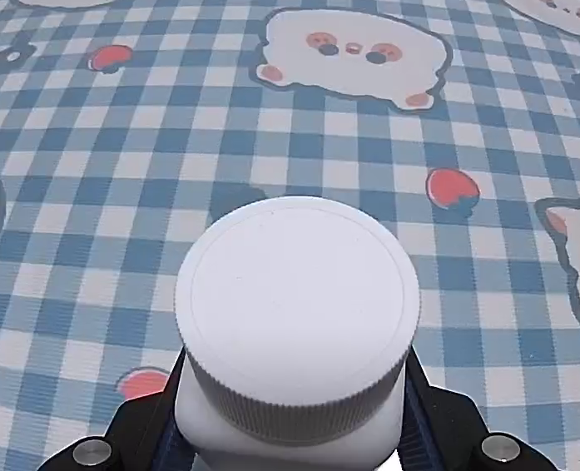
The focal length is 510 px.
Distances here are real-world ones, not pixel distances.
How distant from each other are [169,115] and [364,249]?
0.178 meters

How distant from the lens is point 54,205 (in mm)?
202

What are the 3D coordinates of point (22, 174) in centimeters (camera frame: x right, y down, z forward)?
(-12.3, -2.8, 21.2)

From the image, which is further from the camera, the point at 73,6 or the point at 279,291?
the point at 73,6

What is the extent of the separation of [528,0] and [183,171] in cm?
26.2

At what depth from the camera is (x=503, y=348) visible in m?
0.170

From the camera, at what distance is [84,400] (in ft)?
0.522

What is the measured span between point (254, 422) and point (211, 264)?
0.078ft

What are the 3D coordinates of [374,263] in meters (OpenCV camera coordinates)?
(0.012, 0.004, 0.075)

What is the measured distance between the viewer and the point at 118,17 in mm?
277

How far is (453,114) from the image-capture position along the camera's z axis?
0.232 metres

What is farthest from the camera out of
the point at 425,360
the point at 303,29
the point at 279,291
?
the point at 303,29

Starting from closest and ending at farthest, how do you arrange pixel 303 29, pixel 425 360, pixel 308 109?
1. pixel 425 360
2. pixel 308 109
3. pixel 303 29

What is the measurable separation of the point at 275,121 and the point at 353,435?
17.3cm

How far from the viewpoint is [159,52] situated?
0.256m

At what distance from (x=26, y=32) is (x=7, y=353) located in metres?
0.211

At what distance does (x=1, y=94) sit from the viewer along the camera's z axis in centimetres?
24.3

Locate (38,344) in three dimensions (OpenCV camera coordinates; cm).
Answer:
(-9.2, 4.0, 16.9)

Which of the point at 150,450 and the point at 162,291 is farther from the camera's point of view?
the point at 162,291

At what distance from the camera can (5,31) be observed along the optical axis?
277mm

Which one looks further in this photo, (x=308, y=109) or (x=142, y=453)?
(x=308, y=109)

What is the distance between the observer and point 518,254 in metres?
0.191
